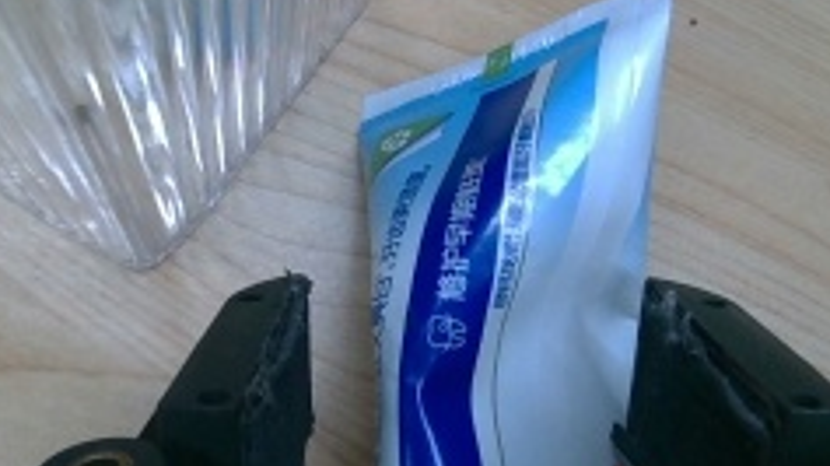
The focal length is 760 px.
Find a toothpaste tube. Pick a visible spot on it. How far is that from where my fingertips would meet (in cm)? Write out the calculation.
Where the fingertips would meet: pixel (472, 356), depth ~ 11.2 cm
Toothpaste tube: pixel (509, 141), depth ~ 10.6 cm
Ahead = object depth - fingertip depth = 10.6 - 11.2 = -0.6 cm
Right of the fingertips ~ 0.5 cm
Down from the fingertips ~ -3.0 cm
Distance = sqrt(ahead**2 + right**2 + down**2) = sqrt((-0.6)**2 + 0.5**2 + (-3.0)**2) = 3.1 cm
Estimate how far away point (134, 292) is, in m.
0.127
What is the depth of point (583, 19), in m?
0.117
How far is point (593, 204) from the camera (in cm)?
10.5
